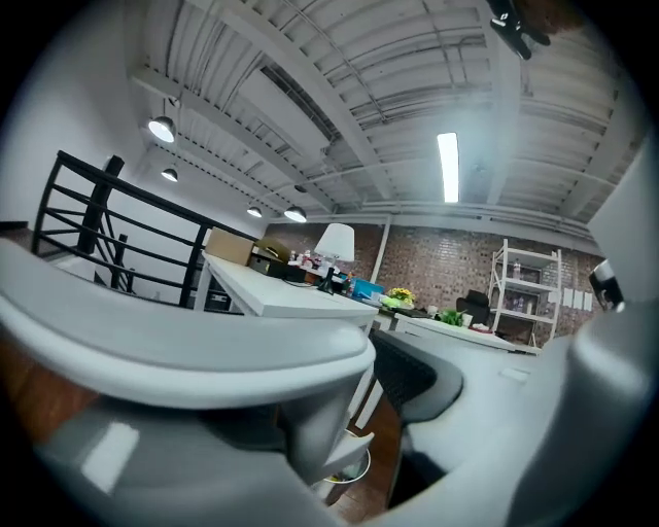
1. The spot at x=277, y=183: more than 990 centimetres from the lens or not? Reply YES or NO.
NO
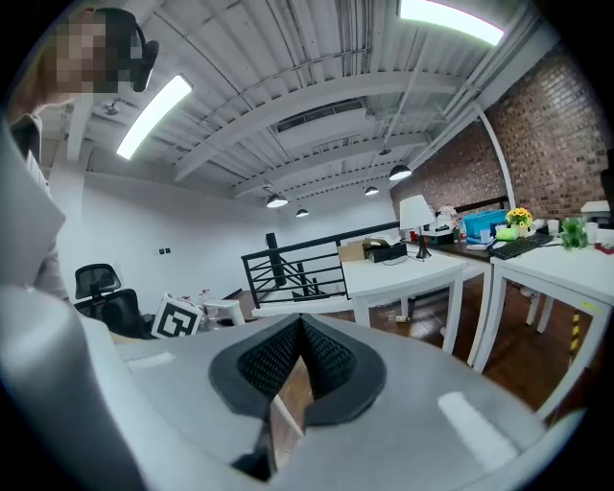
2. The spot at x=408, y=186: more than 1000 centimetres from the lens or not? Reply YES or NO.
NO
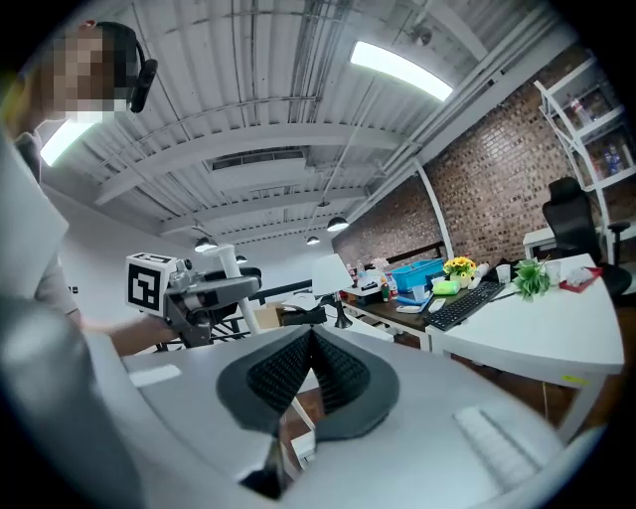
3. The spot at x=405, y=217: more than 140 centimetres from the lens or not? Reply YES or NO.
YES
